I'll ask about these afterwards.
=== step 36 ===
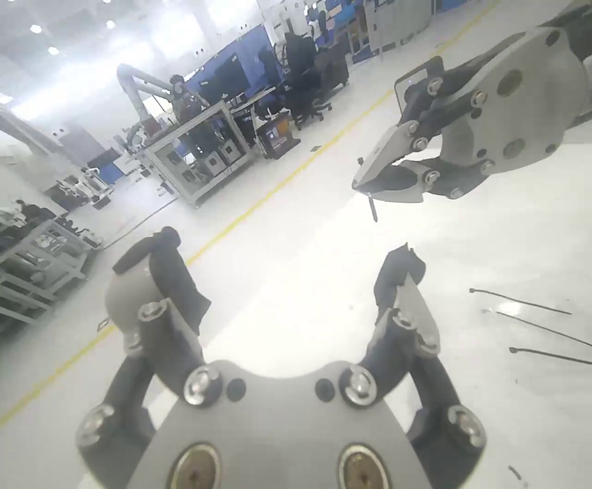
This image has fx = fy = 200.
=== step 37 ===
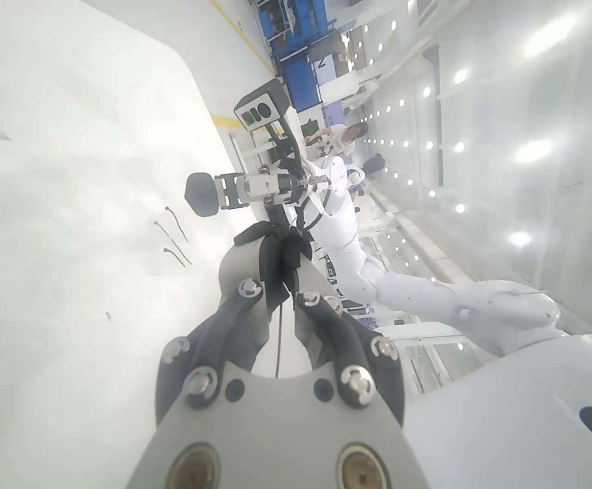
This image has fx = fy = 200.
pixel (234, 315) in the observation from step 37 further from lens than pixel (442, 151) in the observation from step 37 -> Nope.
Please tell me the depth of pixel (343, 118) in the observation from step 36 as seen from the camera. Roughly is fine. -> Roughly 2.9 m.
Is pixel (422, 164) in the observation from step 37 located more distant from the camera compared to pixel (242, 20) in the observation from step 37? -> Yep.
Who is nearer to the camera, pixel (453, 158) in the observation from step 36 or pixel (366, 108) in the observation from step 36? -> Pixel (453, 158) in the observation from step 36.
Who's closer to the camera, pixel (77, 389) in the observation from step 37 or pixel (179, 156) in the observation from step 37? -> Pixel (77, 389) in the observation from step 37.
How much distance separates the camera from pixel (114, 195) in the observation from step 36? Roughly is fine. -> Roughly 5.6 m.
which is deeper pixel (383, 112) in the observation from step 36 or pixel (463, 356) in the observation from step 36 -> Pixel (383, 112) in the observation from step 36.
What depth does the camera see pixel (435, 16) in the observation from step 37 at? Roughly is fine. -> Roughly 4.2 m.
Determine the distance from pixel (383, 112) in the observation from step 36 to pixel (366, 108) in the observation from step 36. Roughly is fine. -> Roughly 0.4 m.
